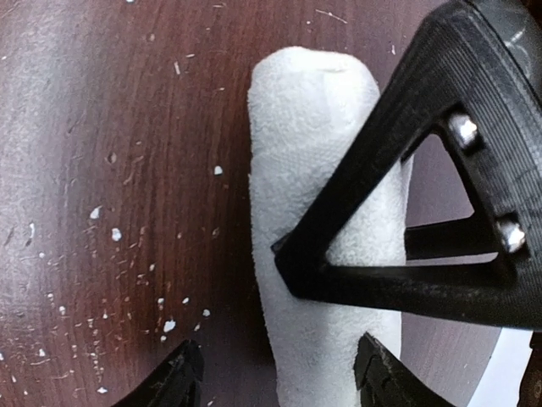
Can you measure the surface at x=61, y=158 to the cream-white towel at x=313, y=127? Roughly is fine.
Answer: 79 millimetres.
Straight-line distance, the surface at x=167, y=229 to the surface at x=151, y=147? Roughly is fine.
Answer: 28 millimetres.
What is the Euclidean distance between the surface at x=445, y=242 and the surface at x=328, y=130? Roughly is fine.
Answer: 64 millimetres.
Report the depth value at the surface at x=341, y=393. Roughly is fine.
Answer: 88 millimetres.
